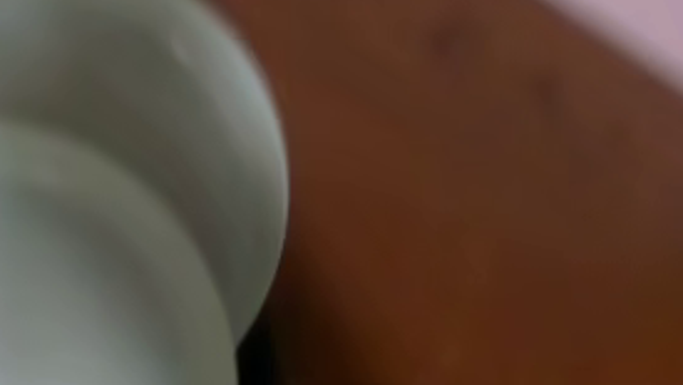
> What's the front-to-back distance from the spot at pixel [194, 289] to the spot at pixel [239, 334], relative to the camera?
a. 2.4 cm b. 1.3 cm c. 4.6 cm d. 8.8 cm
c
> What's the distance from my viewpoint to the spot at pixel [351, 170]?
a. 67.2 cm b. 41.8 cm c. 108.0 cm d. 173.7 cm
b
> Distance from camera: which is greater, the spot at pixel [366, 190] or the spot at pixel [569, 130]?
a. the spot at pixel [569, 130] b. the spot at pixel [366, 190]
a
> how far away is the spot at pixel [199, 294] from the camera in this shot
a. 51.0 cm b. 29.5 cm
b
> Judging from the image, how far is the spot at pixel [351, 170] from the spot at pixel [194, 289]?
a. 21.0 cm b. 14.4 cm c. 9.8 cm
b
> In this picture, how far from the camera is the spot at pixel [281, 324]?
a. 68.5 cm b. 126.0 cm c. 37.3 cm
c
